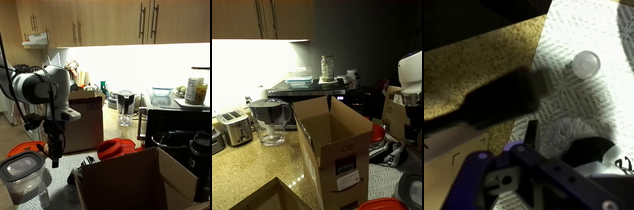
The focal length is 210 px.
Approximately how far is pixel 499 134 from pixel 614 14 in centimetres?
25.7

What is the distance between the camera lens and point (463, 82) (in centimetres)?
37.0

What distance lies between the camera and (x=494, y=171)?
0.110 meters

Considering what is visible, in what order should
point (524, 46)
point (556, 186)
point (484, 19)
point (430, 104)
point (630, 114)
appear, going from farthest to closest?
point (484, 19) > point (430, 104) > point (524, 46) > point (630, 114) > point (556, 186)

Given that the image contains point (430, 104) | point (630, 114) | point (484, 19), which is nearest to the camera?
point (630, 114)

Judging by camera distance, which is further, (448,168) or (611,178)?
(448,168)

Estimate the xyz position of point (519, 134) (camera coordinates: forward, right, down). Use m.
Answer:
(0.355, -0.014, 0.047)

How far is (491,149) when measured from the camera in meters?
0.373

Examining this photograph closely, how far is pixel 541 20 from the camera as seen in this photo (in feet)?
1.054

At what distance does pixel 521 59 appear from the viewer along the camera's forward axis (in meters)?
0.338

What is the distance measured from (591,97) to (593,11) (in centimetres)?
12.5

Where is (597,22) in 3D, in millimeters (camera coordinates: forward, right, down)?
(299, 99, -120)

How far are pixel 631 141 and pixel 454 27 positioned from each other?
114.6 centimetres

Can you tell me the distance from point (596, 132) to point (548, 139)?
3.20 inches

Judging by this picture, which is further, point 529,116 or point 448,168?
point 529,116

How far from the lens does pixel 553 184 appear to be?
0.273ft

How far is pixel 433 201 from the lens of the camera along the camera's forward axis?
0.264 m

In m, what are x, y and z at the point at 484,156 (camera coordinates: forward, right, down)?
(0.110, -0.021, 0.025)

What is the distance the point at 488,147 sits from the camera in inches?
14.72

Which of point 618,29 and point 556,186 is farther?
point 618,29

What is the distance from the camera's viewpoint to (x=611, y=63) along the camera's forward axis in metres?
0.301

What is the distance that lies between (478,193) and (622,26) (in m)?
0.293
